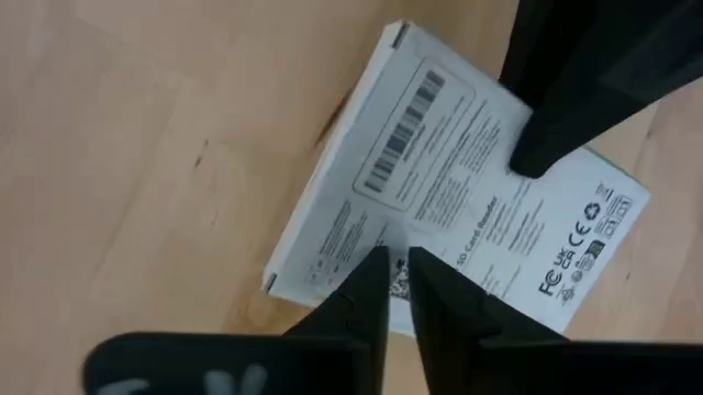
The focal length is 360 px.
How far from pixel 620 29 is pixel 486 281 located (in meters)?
0.080

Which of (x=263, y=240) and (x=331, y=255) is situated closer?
(x=331, y=255)

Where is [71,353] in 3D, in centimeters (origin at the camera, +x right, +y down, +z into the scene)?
(-9.7, 5.2, 12.1)

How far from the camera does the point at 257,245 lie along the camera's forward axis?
5.25 inches

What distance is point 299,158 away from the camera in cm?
13.7

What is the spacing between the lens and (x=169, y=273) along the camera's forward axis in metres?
0.127

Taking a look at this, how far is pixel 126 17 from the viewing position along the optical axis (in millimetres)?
125

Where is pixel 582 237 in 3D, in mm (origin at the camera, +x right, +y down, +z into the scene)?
(82, 13, 126)

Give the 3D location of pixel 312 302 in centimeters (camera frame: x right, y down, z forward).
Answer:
(-1.3, 3.2, 11.2)

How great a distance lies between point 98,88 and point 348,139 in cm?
9.3

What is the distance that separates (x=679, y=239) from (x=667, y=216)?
0.014 meters

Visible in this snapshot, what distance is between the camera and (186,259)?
12.8 centimetres

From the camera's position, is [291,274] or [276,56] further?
[276,56]

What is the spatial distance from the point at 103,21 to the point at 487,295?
0.151m

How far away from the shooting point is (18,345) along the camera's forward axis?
118 millimetres

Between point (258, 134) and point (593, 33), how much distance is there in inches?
4.27

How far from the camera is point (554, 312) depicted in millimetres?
131

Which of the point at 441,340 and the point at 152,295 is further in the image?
the point at 152,295

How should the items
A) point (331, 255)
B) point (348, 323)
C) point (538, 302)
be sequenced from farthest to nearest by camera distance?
1. point (538, 302)
2. point (331, 255)
3. point (348, 323)

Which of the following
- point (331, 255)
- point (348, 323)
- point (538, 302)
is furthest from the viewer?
point (538, 302)

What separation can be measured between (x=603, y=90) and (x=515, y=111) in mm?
23

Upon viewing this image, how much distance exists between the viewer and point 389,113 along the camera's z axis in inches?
3.96

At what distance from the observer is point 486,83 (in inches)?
4.09
